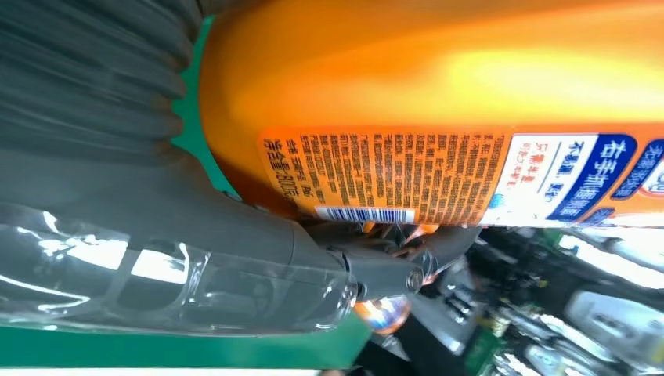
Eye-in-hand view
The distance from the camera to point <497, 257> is 1583 millimeters.
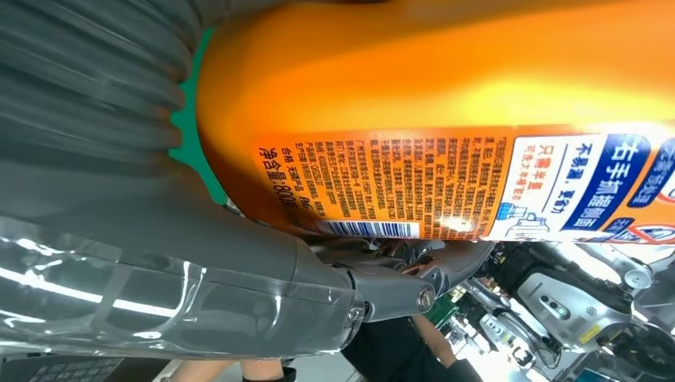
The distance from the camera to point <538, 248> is 1465 millimeters.
